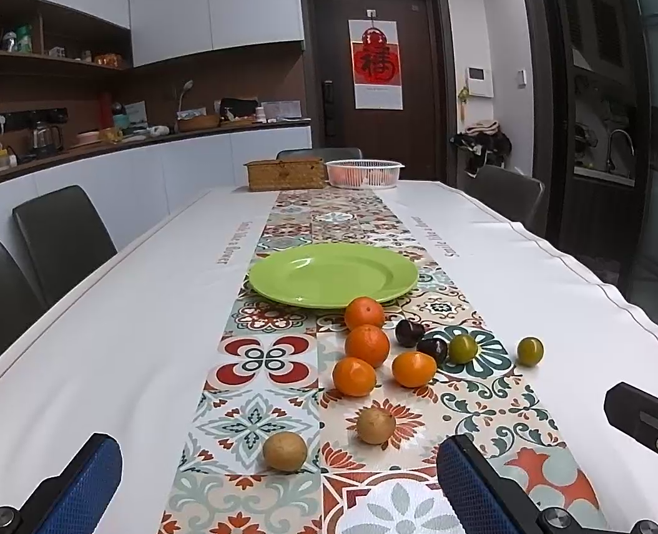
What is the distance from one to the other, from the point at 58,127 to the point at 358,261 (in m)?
1.89

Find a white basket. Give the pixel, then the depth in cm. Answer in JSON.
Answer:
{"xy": [363, 172], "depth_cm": 118.8}

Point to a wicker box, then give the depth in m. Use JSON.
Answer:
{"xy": [286, 174], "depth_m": 1.230}

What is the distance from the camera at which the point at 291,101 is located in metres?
2.23

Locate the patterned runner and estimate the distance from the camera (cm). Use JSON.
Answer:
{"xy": [284, 502], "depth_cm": 19.8}

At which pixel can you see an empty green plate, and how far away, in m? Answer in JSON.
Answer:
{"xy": [333, 274], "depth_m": 0.526}

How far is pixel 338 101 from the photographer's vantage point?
2.46 m

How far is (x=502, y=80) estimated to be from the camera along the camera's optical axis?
2090 mm

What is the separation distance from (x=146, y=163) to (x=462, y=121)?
1.96m

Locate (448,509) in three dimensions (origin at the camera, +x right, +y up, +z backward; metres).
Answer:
(0.077, -0.141, -0.190)

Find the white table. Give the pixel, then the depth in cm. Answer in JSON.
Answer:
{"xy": [108, 354], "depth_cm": 35.2}

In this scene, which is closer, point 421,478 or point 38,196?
point 421,478

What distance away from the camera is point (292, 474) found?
0.22 m

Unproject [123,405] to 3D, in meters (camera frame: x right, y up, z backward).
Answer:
(-0.174, -0.114, -0.276)

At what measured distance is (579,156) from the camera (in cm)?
206.4

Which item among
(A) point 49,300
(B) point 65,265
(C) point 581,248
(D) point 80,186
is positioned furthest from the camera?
(C) point 581,248

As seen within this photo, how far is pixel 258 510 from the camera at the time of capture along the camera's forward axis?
191mm

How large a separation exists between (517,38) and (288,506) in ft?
8.17

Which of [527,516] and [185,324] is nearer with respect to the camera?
[527,516]

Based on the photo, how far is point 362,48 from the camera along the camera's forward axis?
2.33 m

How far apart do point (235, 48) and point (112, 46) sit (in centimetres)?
80.1

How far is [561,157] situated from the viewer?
1.82m
